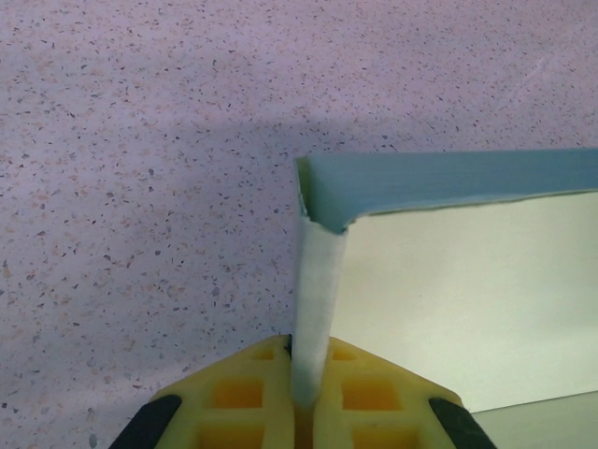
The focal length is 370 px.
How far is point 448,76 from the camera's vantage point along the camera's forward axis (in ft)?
1.079

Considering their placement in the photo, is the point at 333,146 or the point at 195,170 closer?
the point at 195,170

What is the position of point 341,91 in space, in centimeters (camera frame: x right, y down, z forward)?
(3.4, -10.5, 28.8)

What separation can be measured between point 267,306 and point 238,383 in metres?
0.136

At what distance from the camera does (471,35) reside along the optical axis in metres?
0.365

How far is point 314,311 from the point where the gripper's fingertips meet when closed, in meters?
0.042

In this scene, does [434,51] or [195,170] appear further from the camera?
[434,51]

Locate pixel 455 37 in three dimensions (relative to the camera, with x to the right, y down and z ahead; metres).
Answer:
(0.155, -0.184, 0.357)

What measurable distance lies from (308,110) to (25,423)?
24.2 cm

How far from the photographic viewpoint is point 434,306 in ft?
0.351

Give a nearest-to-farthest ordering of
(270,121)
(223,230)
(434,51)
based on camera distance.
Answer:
(223,230) < (270,121) < (434,51)

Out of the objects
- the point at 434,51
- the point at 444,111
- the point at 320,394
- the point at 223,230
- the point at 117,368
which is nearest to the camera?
the point at 320,394

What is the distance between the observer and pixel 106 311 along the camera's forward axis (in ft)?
0.603

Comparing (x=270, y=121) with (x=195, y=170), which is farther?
(x=270, y=121)

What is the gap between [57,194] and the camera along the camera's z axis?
7.93 inches

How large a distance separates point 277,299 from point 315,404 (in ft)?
0.488

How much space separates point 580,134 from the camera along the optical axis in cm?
34.3

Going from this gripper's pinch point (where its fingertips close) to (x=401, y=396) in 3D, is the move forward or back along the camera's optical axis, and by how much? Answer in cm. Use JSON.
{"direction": "back", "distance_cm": 3.0}

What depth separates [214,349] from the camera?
189 mm

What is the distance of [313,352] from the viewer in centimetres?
6.4

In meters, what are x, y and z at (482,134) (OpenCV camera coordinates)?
(0.157, -0.076, 0.308)

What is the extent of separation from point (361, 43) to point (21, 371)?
32.8cm

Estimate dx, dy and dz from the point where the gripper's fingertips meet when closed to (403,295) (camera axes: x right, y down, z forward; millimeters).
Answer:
(28, -14, 10)

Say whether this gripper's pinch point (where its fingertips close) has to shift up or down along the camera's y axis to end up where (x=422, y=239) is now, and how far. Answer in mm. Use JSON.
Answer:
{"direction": "up", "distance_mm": 30}

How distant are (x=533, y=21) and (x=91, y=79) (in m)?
0.455

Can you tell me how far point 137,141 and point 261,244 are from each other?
0.332 feet

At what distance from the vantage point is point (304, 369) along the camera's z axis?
6.8 cm
